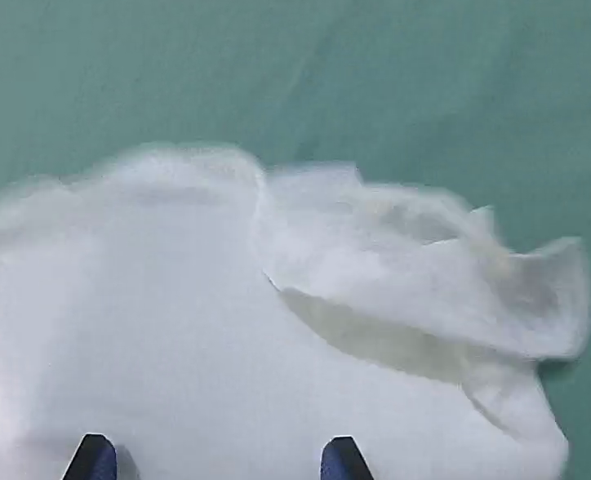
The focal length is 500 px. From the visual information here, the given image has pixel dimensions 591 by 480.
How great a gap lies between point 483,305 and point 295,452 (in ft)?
0.225

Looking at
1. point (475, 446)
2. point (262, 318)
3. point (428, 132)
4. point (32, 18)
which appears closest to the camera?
point (475, 446)

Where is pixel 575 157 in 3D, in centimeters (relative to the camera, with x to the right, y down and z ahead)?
(10.8, -3.5, 17.1)

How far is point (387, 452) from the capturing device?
0.127m

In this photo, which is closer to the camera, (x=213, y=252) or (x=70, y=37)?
(x=213, y=252)

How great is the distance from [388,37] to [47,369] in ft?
0.677

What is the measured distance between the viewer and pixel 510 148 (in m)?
0.179

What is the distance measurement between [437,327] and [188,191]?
0.104 meters

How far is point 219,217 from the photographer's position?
179 mm

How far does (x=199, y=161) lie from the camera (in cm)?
19.5

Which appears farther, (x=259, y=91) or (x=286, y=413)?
(x=259, y=91)

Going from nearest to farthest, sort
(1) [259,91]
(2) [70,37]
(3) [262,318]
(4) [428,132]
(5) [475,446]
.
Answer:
(5) [475,446]
(3) [262,318]
(4) [428,132]
(1) [259,91]
(2) [70,37]

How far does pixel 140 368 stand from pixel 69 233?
7.2cm

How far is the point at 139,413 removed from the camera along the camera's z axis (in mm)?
142

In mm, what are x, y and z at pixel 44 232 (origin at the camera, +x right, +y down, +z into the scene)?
(-104, -6, 193)

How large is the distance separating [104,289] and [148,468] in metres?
0.068

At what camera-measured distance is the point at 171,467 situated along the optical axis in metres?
0.132

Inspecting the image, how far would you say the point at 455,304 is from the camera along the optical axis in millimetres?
139

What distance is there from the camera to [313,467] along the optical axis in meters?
0.129

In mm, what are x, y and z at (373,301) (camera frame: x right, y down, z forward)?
(22, 17, 142)

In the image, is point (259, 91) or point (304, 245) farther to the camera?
point (259, 91)

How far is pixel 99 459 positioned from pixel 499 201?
0.491 feet

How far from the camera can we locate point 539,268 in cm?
14.7
